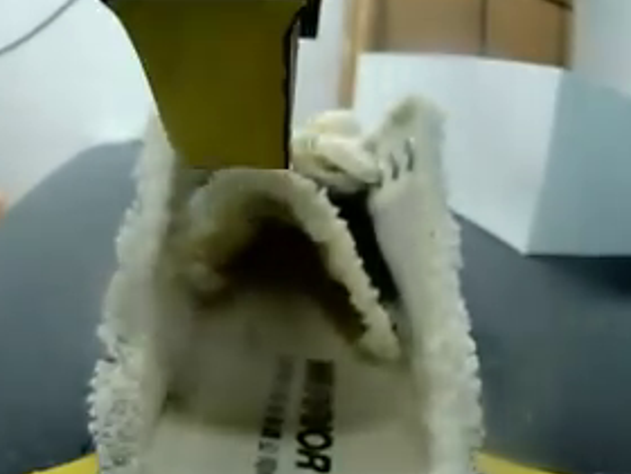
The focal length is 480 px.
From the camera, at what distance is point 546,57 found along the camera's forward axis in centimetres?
144.1

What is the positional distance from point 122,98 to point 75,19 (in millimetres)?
316

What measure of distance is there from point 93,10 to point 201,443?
154.3 centimetres

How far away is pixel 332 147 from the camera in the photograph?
0.622 ft

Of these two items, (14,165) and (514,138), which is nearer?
(514,138)

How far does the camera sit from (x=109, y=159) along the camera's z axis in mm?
521

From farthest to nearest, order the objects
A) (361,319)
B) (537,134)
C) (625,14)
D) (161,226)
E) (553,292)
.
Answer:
(625,14), (537,134), (553,292), (361,319), (161,226)

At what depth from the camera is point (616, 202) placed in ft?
1.152

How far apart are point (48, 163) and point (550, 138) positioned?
1520mm

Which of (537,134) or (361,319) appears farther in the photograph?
(537,134)

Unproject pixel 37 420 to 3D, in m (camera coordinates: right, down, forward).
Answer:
(-0.091, 0.058, 0.128)

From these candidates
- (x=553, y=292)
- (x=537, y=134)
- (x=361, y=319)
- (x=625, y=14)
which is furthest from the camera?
(x=625, y=14)

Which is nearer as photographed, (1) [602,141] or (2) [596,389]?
(2) [596,389]

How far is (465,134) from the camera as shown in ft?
1.317

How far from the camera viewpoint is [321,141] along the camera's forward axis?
0.195 metres

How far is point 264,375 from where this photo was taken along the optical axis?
12.6cm

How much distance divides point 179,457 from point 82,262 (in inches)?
7.38

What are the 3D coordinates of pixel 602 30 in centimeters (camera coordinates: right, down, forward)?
(98.2, -72.9, 131.3)

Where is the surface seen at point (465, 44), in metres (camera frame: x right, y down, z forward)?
(0.474, -0.615, 1.375)

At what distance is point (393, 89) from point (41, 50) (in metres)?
1.288

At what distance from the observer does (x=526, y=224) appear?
33.5 cm

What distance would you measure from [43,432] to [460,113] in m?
0.394

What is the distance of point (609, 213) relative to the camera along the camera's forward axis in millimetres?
353
